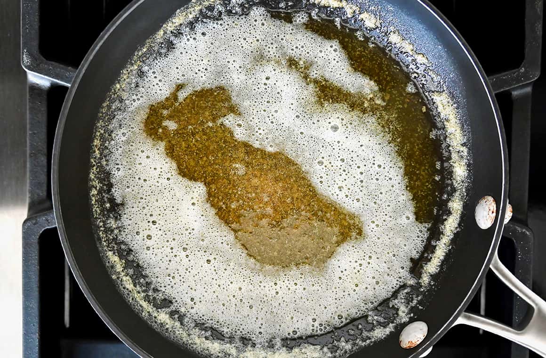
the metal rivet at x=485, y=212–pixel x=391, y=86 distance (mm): 88
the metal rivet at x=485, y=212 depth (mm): 342
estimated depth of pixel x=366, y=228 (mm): 361
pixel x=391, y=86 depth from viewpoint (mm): 369
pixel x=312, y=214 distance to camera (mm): 360
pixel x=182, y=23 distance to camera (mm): 360
